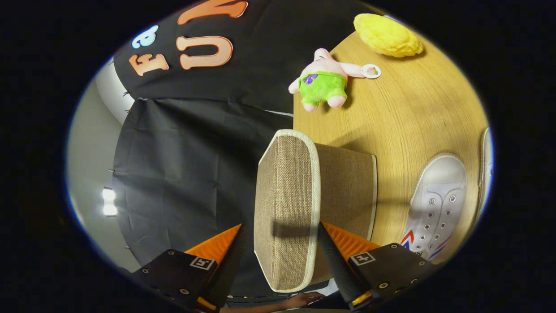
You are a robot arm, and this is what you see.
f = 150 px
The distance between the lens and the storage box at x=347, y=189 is 19 cm.
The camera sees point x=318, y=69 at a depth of 29 cm.
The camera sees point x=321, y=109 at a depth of 45 cm.
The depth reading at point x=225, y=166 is 84 cm.
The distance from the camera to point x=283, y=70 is 63 cm.
